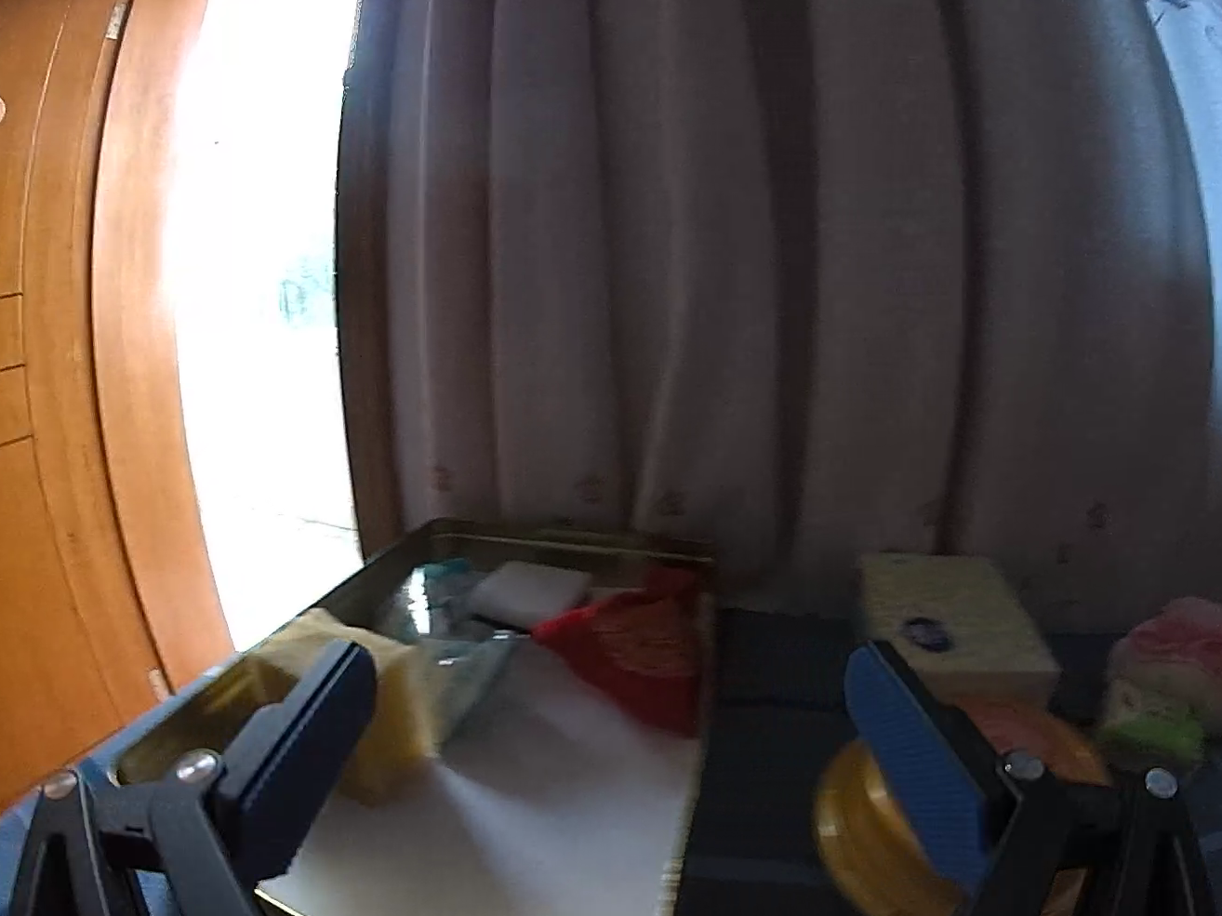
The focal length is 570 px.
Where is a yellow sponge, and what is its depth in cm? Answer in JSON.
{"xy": [394, 723], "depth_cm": 19.4}
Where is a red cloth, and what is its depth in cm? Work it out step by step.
Location: (636, 648)
Opposite edges: (540, 645), (702, 653)
Size in pixels = √((702 − 540)² + (653 − 645)²) = 162 px
Actual size ≈ 7.4 cm
Distance = focal length × actual size / size in pixels = 570 × 7.4 / 162 = 26.0 cm
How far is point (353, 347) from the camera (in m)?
0.43
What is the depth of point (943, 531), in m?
0.31
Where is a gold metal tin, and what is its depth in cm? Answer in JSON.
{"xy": [692, 741], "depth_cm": 23.1}
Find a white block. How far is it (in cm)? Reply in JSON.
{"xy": [534, 590], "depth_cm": 30.9}
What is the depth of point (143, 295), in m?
0.78
